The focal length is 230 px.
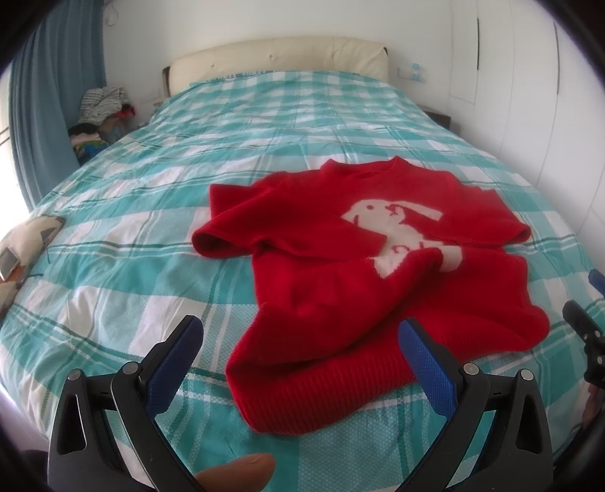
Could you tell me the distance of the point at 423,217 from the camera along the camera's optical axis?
12.09 inches

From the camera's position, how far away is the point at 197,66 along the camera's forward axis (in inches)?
46.83

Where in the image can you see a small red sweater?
(329,273)

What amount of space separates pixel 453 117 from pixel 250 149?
1.940 metres

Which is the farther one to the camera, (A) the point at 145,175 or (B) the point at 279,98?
(B) the point at 279,98

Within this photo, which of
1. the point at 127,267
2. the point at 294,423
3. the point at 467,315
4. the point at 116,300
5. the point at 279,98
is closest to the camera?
the point at 294,423

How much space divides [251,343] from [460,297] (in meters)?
0.198

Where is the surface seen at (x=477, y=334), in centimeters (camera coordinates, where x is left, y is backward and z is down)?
(-15.2, -14.8, 7.1)

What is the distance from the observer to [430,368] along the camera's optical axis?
2.90 inches

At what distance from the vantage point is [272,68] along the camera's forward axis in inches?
47.50

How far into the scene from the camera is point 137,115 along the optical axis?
1526 mm

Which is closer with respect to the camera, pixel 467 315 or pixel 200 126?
pixel 467 315

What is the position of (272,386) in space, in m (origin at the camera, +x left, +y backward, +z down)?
(0.019, -0.139, 0.092)

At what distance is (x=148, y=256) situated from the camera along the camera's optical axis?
274 mm

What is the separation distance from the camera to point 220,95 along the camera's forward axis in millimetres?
1175

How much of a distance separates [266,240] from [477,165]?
0.562 meters

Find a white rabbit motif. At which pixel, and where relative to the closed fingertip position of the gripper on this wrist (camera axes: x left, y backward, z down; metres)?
(393, 223), offset (-0.127, -0.167, -0.072)

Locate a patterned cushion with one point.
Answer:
(22,242)

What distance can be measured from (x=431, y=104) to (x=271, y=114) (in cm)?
153.7

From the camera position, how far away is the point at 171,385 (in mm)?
71
